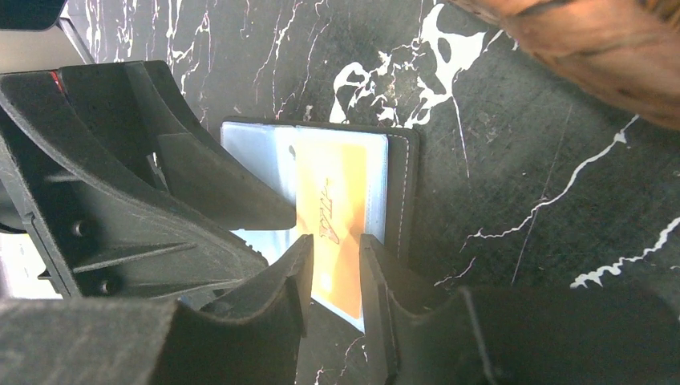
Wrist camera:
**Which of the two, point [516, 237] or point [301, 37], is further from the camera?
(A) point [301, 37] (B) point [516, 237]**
A

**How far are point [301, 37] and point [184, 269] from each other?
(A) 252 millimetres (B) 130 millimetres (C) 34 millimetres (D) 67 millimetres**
B

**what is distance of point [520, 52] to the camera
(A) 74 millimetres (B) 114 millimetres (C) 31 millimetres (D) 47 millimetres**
B

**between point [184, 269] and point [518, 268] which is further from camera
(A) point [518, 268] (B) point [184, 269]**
B

